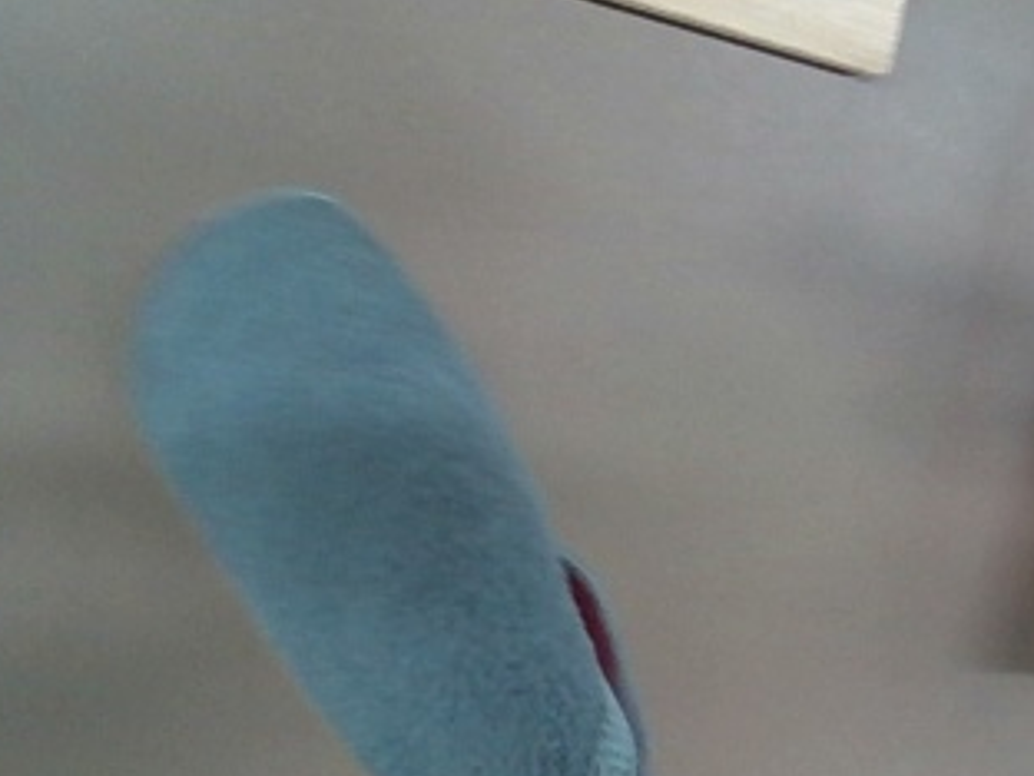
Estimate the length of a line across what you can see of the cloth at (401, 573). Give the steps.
Real size: about 5.5 cm
Edge pixels: (279, 652), (535, 487)
Size in the image = sqrt((535 - 279)^2 + (652 - 487)^2) = 305 px
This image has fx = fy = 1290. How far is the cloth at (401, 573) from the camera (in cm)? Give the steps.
Distance from the camera = focal length * real size / size in the image = 1290 * 5.5 / 305 = 23.3 cm
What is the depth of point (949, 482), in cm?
73.9
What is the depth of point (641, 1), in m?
0.56
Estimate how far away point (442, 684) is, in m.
0.19
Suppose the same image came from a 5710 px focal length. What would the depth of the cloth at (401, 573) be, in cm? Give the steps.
Distance from the camera = focal length * real size / size in the image = 5710 * 5.5 / 305 = 103.0 cm
